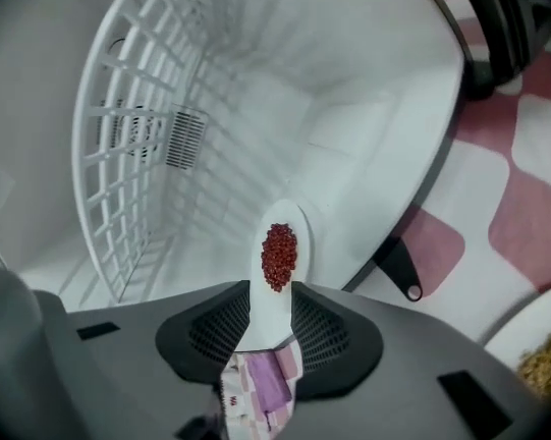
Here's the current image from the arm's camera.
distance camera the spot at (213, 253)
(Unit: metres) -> approximately 0.284 metres
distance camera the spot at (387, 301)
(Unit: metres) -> approximately 0.122 metres
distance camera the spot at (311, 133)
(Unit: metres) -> approximately 0.203 metres
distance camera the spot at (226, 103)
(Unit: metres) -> approximately 0.188 metres
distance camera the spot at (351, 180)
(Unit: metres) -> approximately 0.129 metres
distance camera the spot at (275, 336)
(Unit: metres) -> approximately 0.177 metres
